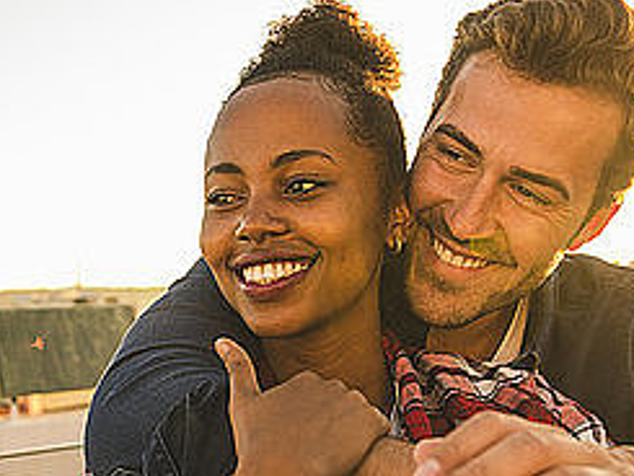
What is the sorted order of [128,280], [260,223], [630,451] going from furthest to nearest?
[128,280]
[260,223]
[630,451]

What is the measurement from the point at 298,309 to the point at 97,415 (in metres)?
0.35

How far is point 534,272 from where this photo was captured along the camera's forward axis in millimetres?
1790

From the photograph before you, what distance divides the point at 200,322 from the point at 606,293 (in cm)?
90

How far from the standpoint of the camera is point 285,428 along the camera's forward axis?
1034mm

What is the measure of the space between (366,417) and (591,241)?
3.50 ft

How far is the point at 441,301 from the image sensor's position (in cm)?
170

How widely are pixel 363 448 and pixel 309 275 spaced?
457 millimetres

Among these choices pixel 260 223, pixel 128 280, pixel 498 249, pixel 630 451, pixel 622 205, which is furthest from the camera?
pixel 128 280

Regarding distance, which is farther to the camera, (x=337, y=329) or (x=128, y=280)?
(x=128, y=280)

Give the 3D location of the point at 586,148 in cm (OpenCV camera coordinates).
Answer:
(50, -16, 182)

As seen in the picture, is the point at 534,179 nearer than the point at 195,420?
No

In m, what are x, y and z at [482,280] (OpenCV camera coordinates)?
(0.29, 0.08, 1.69)

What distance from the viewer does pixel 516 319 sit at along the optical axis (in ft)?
6.25

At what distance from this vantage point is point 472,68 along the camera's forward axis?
6.06 feet

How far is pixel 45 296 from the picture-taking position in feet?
113

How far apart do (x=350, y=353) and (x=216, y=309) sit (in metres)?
0.24

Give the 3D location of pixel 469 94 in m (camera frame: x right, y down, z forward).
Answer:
(0.28, -0.26, 1.80)

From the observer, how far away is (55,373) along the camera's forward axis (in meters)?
20.2

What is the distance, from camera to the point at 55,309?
2217 centimetres

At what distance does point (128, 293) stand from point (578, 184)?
2839cm

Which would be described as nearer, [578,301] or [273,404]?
[273,404]

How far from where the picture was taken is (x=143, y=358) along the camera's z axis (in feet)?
4.47
